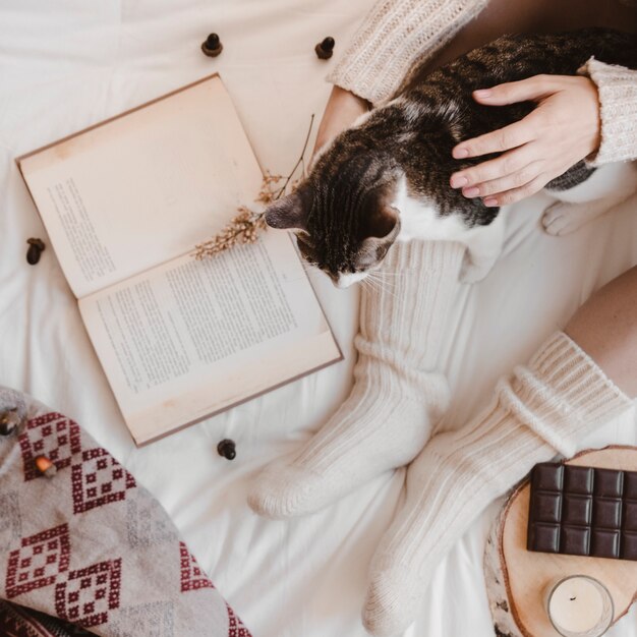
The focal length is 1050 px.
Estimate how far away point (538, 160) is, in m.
0.83
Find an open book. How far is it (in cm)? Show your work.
Location: (154, 271)
Edge pixels: (114, 118), (236, 402)
Apparent size = √((236 - 114)² + (402 - 118)²) = 309 px
Actual size ≈ 28.8 cm
Distance from the camera = focal length × actual size / apparent size = 1050 × 28.8 / 309 = 97.9 cm
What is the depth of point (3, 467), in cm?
95.9
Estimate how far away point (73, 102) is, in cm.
101.0
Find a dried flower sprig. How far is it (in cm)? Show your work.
Location: (249, 217)
Edge pixels: (200, 259), (313, 115)
Apparent size = √((313 - 200)² + (259 - 115)²) = 183 px
Actual size ≈ 16.8 cm
Distance from the camera = focal length × actual size / apparent size = 1050 × 16.8 / 183 = 96.4 cm
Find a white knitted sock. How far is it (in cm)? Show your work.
Location: (377, 388)
Edge pixels: (301, 514), (456, 243)
Apparent size = √((456 - 301)² + (514 - 243)²) = 312 px
Actual size ≈ 28.9 cm
Distance from the camera = focal length × actual size / apparent size = 1050 × 28.9 / 312 = 97.3 cm
